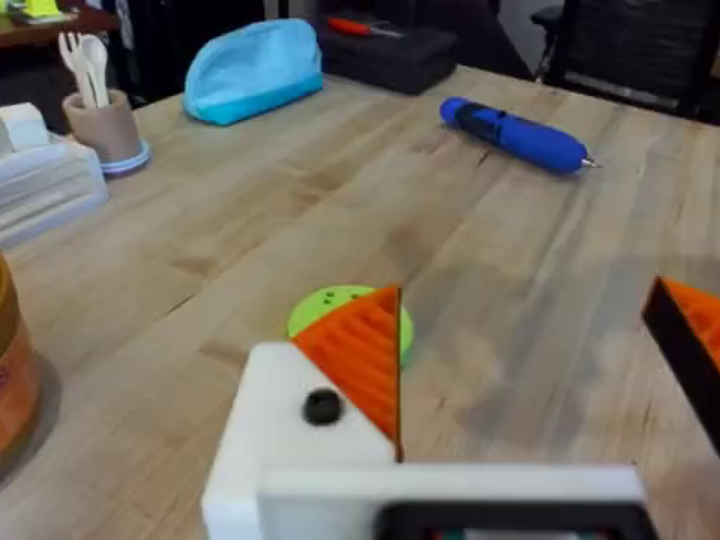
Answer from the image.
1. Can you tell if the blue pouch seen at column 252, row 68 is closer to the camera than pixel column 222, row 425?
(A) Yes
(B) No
(B) No
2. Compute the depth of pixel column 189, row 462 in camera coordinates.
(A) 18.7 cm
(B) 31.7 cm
(B) 31.7 cm
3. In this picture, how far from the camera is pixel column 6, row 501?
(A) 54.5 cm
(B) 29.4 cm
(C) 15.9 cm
(B) 29.4 cm
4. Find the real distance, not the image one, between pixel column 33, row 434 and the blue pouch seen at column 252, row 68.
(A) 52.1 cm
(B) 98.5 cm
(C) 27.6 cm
(A) 52.1 cm
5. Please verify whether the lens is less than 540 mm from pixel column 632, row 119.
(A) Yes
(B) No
(B) No
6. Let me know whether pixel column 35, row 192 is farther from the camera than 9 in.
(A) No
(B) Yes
(B) Yes
